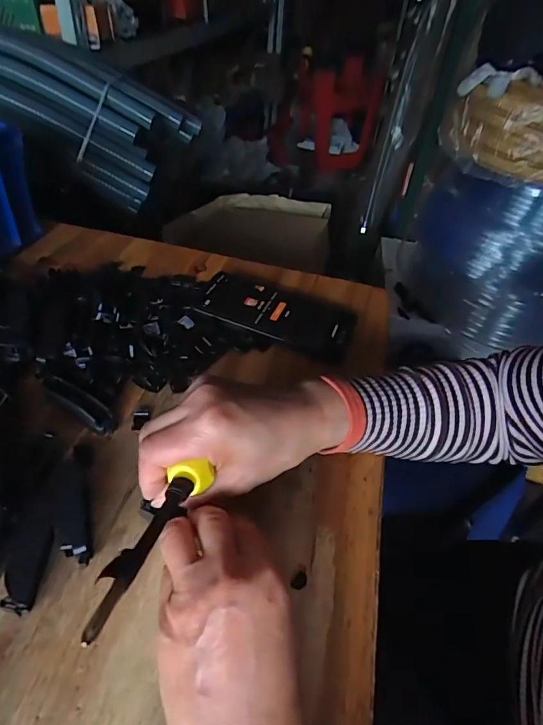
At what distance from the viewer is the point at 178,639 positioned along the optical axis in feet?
0.645

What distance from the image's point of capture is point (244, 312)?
0.452 meters

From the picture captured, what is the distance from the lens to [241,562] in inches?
8.40

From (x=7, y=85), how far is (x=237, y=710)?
34.04 inches

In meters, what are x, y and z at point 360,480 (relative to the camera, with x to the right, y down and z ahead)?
(0.067, 0.089, 0.334)

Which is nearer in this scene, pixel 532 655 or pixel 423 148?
pixel 532 655

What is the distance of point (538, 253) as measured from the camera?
31.24 inches

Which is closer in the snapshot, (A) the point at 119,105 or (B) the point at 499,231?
(A) the point at 119,105

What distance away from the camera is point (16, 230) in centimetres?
50.8

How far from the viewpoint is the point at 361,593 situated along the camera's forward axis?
10.64 inches

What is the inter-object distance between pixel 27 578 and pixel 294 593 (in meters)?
0.156

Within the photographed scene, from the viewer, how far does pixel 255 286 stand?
487 mm

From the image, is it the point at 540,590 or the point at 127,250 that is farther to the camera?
the point at 127,250

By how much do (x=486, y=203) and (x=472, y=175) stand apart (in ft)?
0.177

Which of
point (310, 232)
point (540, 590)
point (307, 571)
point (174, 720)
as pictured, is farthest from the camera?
point (310, 232)

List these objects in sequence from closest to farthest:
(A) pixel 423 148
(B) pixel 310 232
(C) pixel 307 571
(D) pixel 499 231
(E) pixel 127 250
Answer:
(C) pixel 307 571 → (E) pixel 127 250 → (D) pixel 499 231 → (B) pixel 310 232 → (A) pixel 423 148

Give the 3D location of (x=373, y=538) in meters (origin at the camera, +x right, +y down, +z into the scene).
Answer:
(0.069, 0.119, 0.299)

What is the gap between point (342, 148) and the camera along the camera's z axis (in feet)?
7.869

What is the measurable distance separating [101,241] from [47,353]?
0.742ft

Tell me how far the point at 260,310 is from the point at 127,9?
3.016 ft

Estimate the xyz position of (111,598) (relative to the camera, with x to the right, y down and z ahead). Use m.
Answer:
(-0.062, 0.092, 0.171)

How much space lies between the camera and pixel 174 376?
1.276ft

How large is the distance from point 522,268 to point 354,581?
28.92 inches
